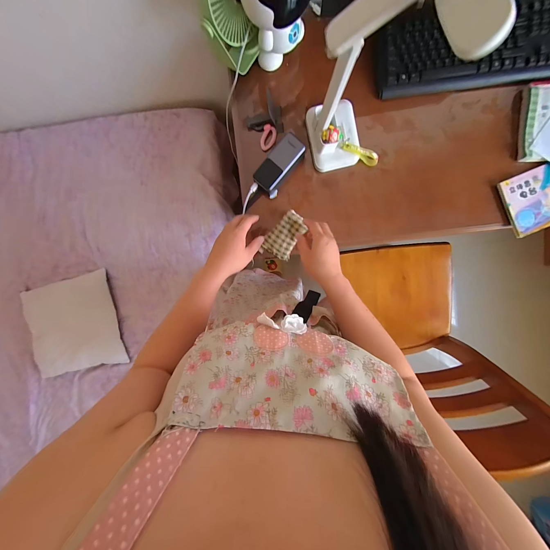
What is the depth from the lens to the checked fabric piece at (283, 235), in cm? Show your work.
Opposite edges: (298, 214), (272, 256)
Actual span across the line of sight ≈ 11.7 cm
Apparent span = √((298 - 272)² + (256 - 214)²) = 49 px
Focal length ≈ 230 px
Depth = focal length × actual span / apparent span = 230 × 11.7 / 49 = 54.9 cm
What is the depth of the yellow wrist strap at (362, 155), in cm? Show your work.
Opposite edges: (340, 142), (377, 164)
Actual span across the line of sight ≈ 9.6 cm
Apparent span = √((377 - 340)² + (164 - 142)²) = 43 px
Depth = focal length × actual span / apparent span = 230 × 9.6 / 43 = 51.3 cm
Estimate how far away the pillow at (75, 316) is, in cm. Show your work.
Opposite edges: (61, 281), (84, 369)
Actual span across the line of sight ≈ 35.3 cm
Apparent span = √((84 - 61)² + (369 - 281)²) = 91 px
Depth = focal length × actual span / apparent span = 230 × 35.3 / 91 = 89.2 cm
